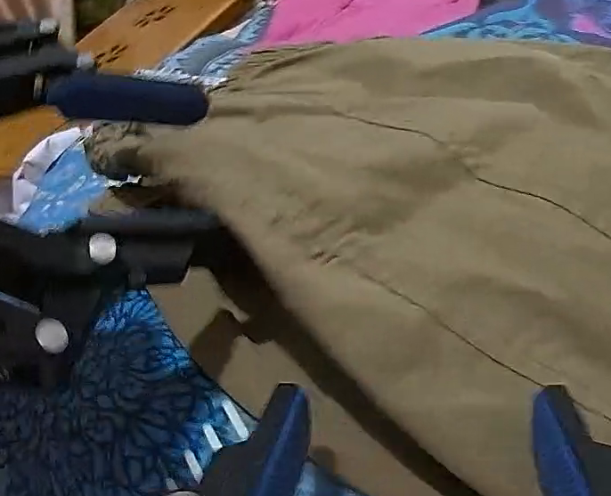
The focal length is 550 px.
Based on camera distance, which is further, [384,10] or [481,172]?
[384,10]

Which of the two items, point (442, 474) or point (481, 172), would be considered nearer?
point (442, 474)

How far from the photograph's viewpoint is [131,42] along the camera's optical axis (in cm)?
85.1

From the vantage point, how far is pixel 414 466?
0.450ft

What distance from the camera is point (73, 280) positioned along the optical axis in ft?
0.405

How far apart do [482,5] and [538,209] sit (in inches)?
16.08

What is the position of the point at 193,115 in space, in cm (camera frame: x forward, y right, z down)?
(19.5, -4.2, -4.8)

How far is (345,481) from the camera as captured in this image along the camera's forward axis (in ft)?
0.456

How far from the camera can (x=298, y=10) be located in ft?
2.132

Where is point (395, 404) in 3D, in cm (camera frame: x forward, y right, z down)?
(13.6, 2.2, 4.0)

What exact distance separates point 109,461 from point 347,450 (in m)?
0.078

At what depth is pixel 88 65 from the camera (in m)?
0.170

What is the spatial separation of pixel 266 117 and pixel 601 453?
17.2 cm

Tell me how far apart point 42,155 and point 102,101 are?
1.609 ft

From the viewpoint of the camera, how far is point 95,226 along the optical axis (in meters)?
0.131

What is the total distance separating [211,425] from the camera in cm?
16.0

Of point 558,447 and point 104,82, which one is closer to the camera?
point 558,447

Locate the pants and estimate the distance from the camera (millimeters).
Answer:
(567,230), 163 millimeters
